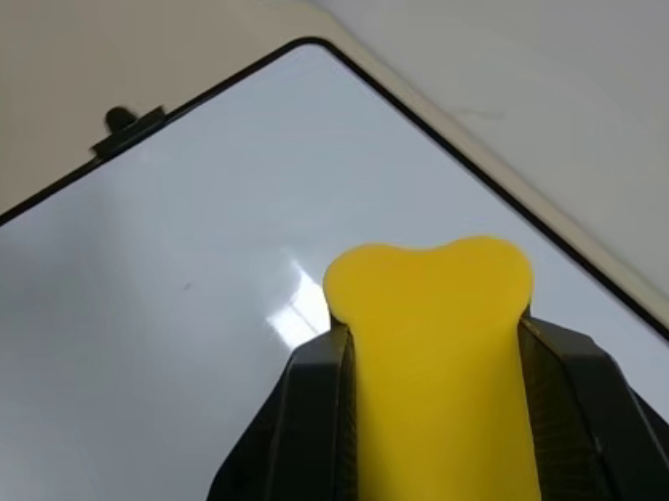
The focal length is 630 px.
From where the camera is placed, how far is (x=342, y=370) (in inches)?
3.20

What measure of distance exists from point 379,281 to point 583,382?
0.133 ft

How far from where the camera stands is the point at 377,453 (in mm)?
88

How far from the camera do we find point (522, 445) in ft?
0.28

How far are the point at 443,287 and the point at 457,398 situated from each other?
1.9 cm

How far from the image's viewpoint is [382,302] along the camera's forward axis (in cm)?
10.1

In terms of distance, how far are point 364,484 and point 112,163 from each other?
19.2cm

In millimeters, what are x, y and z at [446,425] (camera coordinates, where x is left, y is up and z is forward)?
(-16, -25, 88)

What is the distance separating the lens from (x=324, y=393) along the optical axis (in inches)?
2.93

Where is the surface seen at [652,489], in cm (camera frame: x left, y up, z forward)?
(-3.2, -2.4, 5.9)

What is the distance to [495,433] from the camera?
8.7 cm

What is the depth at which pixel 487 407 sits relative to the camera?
8.9 centimetres

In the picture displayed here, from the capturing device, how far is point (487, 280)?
10.1 centimetres

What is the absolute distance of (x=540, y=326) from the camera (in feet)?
0.30

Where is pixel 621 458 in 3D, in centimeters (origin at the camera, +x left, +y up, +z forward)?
(-3.0, -2.1, 6.2)

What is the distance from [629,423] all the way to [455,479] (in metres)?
0.03
